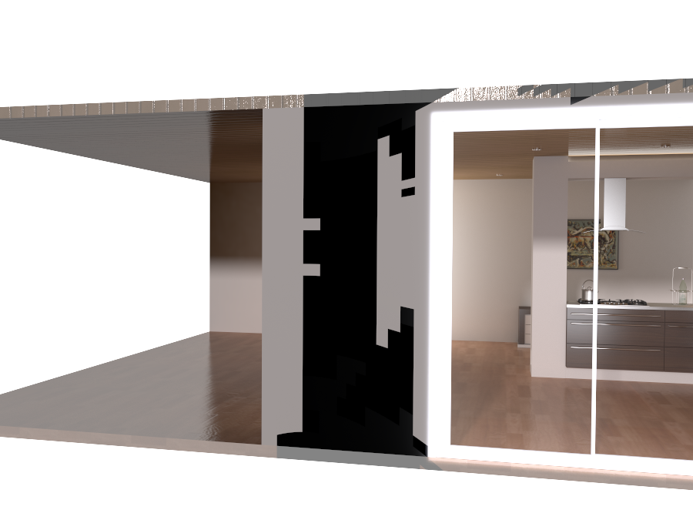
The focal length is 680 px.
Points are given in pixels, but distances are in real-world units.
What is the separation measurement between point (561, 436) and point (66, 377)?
18.8 ft

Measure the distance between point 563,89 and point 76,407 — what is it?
17.5 feet

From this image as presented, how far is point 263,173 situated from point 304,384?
171 centimetres

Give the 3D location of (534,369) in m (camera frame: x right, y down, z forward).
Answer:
(2.31, 1.34, 8.37)

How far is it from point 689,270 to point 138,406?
8.49 meters

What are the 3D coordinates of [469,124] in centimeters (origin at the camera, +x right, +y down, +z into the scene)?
(92, -102, 512)

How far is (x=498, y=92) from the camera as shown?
5044 mm

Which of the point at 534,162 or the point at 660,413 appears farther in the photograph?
the point at 534,162

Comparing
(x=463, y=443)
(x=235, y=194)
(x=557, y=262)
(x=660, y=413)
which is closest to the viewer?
(x=463, y=443)

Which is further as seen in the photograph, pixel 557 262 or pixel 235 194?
pixel 235 194

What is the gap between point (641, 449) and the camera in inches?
214

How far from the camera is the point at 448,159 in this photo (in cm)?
516

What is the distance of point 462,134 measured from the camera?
667cm

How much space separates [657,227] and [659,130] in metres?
4.88

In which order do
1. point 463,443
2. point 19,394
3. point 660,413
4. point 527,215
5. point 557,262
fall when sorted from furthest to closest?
point 527,215, point 557,262, point 19,394, point 660,413, point 463,443

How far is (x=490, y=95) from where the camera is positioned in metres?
5.06

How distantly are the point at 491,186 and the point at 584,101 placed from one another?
21.1ft

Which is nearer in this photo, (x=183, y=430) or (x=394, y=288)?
(x=394, y=288)

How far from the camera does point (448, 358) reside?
17.1 feet

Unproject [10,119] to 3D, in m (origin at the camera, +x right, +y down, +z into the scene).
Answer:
(-2.97, -1.24, 6.06)

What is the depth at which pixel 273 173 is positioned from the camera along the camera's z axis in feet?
17.9

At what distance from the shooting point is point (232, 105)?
18.1ft

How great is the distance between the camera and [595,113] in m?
4.90
